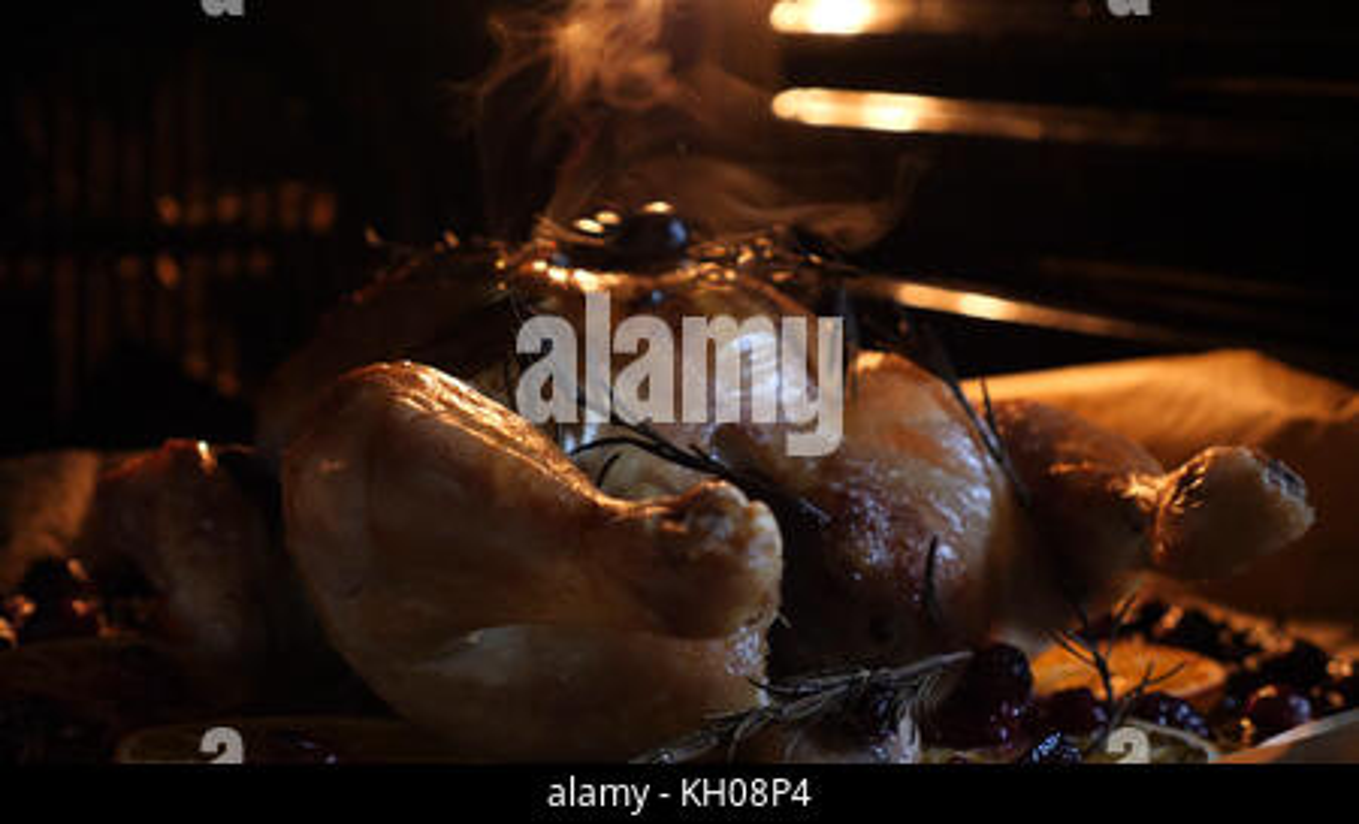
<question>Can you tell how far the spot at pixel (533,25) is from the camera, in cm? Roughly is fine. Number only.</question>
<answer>64</answer>
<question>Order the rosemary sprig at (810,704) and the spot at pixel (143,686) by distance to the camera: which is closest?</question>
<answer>rosemary sprig at (810,704)</answer>
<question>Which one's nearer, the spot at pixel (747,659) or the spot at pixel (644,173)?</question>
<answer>spot at pixel (747,659)</answer>
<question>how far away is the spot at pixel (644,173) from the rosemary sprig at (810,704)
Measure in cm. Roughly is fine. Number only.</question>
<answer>21</answer>
